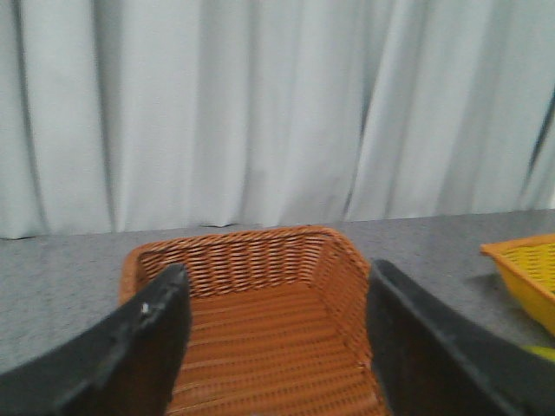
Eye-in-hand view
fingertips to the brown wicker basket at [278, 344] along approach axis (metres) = 0.230
